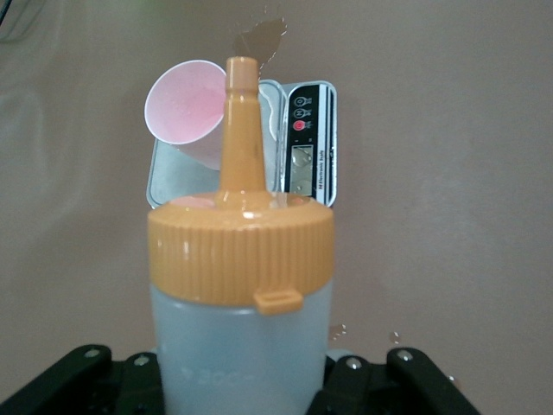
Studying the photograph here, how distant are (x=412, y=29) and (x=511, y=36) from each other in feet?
0.321

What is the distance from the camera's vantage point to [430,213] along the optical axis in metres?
0.317

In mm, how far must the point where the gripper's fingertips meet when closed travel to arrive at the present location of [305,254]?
99

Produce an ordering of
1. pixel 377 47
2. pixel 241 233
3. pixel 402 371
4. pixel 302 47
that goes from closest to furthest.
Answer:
1. pixel 241 233
2. pixel 402 371
3. pixel 377 47
4. pixel 302 47

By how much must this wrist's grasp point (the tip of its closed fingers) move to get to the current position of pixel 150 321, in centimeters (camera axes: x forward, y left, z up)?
(19.2, 12.6, -6.0)

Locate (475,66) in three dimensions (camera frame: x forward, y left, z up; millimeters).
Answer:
(345, -205, 149)

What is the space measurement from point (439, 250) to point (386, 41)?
0.241 meters

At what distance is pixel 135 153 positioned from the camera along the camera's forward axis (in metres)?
0.421

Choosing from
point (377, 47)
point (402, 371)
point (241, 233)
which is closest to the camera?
point (241, 233)

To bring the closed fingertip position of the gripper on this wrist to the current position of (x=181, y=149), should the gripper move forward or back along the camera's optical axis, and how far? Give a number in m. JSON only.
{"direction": "forward", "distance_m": 0.105}

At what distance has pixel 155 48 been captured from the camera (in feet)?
1.521

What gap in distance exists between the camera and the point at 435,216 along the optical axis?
31.5 cm

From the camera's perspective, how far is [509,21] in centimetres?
35.0

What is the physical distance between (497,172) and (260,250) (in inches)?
12.68

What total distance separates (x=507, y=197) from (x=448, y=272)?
0.089 metres

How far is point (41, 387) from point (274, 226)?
7.3cm

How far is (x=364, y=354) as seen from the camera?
11.73 inches

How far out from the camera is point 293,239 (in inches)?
2.94

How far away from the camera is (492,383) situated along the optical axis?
0.884ft

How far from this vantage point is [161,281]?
0.077 metres

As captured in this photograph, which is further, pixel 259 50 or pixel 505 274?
pixel 259 50

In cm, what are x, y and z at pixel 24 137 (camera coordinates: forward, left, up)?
(47.7, 36.6, 10.4)

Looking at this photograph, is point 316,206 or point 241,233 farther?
point 316,206

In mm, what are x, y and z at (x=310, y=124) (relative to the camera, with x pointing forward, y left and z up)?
(350, -33, 89)

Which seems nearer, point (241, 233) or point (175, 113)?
point (241, 233)

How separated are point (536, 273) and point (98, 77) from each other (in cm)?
57.2

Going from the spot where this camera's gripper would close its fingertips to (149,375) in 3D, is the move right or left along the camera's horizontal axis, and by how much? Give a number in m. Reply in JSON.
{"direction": "left", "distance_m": 0.029}
